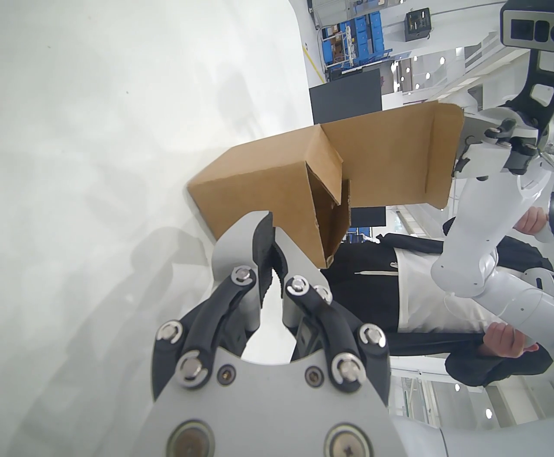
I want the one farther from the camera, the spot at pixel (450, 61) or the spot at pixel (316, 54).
the spot at pixel (450, 61)
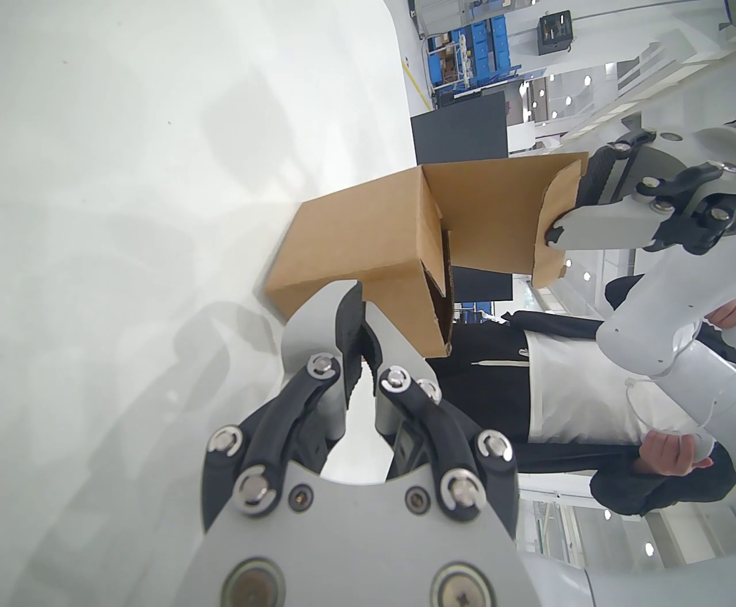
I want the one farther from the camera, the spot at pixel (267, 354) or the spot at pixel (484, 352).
the spot at pixel (484, 352)
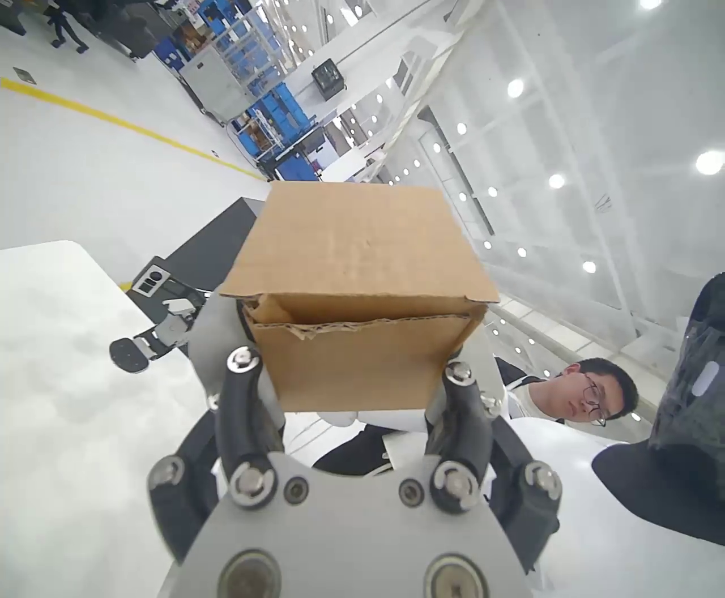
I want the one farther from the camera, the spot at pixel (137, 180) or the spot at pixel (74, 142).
the spot at pixel (137, 180)
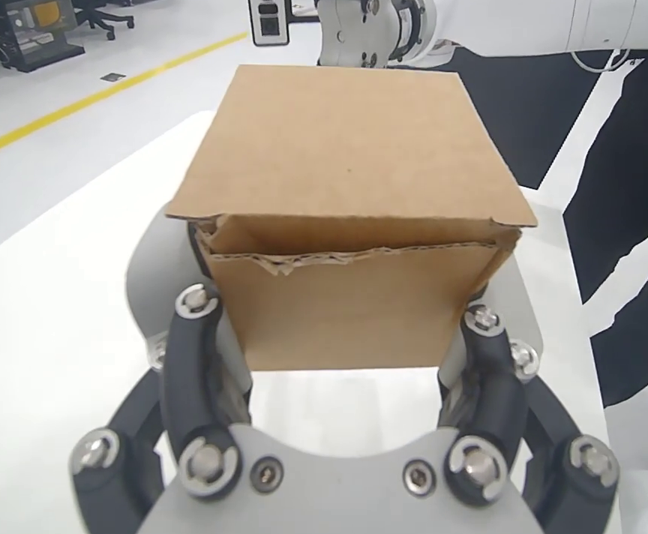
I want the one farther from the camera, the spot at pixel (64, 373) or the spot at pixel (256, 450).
the spot at pixel (64, 373)
